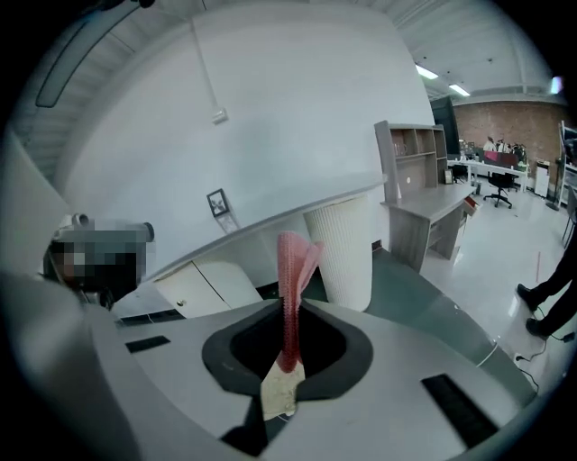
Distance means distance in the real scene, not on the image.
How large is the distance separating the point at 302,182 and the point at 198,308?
87.2 cm

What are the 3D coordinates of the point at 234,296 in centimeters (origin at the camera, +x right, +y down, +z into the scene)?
(-25.7, 30.8, 57.0)

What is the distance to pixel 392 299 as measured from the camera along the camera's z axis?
0.69 meters

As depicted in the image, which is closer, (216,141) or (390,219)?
(216,141)

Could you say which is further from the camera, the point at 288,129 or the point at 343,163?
the point at 343,163

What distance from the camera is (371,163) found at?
864 millimetres

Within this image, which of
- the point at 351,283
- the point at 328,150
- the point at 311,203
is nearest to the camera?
the point at 311,203

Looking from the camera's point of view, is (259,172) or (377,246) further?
(377,246)

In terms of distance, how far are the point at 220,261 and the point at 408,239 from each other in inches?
49.98

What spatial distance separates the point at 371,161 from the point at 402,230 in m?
0.59

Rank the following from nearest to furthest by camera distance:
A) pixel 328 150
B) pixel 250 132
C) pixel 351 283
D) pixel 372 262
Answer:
pixel 351 283
pixel 250 132
pixel 328 150
pixel 372 262

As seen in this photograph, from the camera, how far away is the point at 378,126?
73.6 cm

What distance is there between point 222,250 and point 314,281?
817 mm

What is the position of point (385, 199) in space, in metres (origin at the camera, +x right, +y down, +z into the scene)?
(0.799, -0.262, 0.995)

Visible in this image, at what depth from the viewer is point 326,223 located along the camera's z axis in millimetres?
487

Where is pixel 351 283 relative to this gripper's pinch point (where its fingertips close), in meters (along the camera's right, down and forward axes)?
(0.304, 0.205, 0.503)

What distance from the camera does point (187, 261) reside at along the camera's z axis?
34.8cm

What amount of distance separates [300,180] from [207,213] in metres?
0.65

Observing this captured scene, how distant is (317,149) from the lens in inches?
31.01

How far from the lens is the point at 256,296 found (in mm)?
737

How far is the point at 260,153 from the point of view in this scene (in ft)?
2.46

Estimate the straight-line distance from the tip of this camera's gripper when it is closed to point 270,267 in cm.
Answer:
98.9

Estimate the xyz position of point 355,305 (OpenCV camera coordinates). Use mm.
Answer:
(370, 428, 672)

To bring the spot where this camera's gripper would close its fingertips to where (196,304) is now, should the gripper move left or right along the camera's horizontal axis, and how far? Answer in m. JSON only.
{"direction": "left", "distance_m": 0.370}

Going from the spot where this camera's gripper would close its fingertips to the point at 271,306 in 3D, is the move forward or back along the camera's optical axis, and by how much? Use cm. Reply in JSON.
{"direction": "back", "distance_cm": 2.0}

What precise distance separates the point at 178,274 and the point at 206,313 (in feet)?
0.72

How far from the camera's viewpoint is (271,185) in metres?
0.83
